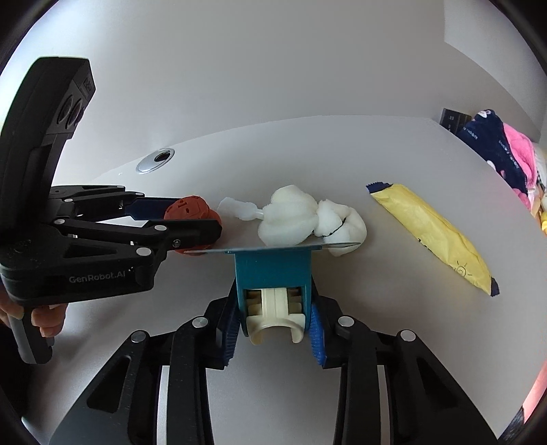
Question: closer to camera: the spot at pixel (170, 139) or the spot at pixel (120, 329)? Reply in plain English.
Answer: Between the spot at pixel (170, 139) and the spot at pixel (120, 329), the one closer to the camera is the spot at pixel (120, 329).

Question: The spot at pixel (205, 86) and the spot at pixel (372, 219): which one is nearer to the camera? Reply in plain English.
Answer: Between the spot at pixel (205, 86) and the spot at pixel (372, 219), the one more in the foreground is the spot at pixel (372, 219).

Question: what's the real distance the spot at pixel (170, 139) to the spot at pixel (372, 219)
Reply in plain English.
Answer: The 3D distance between the spot at pixel (170, 139) and the spot at pixel (372, 219) comes to 30.4cm.

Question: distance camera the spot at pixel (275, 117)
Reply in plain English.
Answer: The distance from the camera to the spot at pixel (275, 117) is 30.2cm.

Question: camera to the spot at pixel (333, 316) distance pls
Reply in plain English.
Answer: Looking through the camera, the spot at pixel (333, 316) is about 8.3cm away.

